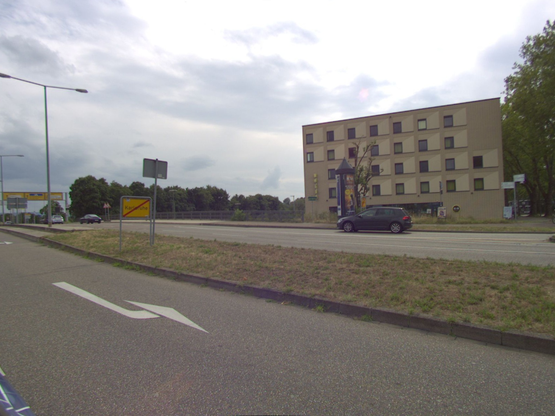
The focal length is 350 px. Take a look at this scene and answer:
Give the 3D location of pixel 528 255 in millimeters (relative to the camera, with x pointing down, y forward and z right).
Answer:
(1181, 9084, 6463)

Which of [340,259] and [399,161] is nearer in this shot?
[340,259]

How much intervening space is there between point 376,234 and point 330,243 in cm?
645

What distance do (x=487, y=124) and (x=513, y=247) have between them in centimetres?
3958

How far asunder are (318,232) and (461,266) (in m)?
15.2

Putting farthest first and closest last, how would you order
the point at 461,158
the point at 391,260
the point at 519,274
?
1. the point at 461,158
2. the point at 391,260
3. the point at 519,274

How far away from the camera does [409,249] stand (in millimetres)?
10715

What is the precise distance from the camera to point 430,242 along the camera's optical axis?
13.2m

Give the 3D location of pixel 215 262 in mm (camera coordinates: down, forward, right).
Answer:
(1294, 8386, -1500)

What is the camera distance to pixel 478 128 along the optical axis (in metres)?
44.2

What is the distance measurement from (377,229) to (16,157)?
56417 mm

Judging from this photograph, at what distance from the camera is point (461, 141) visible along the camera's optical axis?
4502cm

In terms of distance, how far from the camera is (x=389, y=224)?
19060 millimetres

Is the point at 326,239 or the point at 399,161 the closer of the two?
the point at 326,239

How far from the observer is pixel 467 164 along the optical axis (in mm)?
44737

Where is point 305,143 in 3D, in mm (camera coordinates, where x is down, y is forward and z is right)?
(-9537, 52879, 4229)

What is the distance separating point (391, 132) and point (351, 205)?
23616 millimetres

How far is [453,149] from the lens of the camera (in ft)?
149

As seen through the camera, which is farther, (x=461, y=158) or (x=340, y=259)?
(x=461, y=158)

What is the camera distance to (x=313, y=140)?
52.4 metres

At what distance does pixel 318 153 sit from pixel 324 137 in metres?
2.37

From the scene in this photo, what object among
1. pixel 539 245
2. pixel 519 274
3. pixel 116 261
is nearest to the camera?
pixel 519 274

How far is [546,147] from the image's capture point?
4519cm
